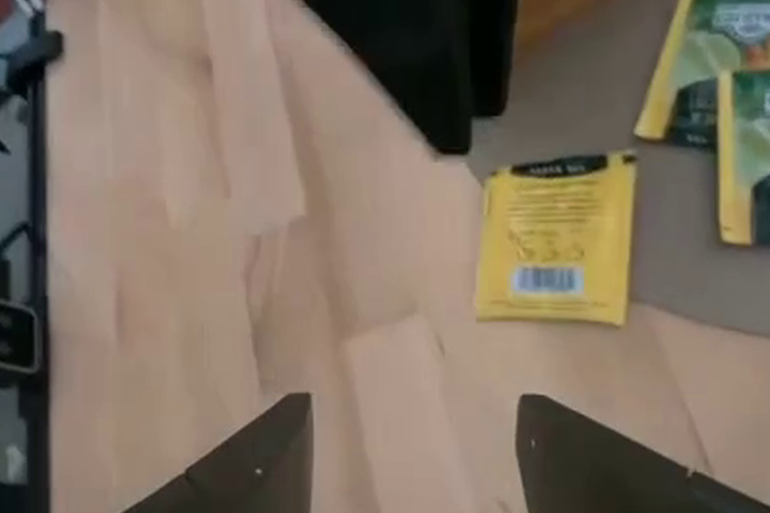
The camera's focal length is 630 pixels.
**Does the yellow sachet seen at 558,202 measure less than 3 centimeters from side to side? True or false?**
false

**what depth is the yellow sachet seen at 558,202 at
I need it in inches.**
around 11.0 inches

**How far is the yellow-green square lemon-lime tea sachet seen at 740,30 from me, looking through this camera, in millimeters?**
around 266 millimeters

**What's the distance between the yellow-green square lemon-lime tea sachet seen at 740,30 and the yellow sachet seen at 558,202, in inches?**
around 4.1 inches

